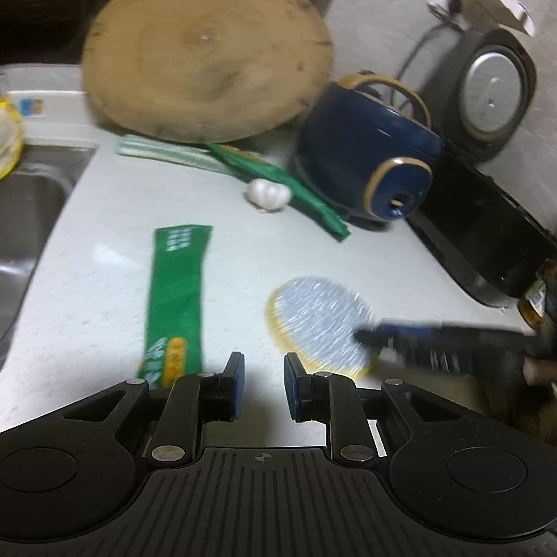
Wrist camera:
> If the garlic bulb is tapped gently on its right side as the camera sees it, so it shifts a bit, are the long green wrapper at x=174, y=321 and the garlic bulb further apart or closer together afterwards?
closer together
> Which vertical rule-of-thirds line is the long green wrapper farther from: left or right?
right
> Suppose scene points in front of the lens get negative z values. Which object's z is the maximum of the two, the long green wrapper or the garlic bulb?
the long green wrapper
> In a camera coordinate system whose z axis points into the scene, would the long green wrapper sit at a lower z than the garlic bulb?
yes
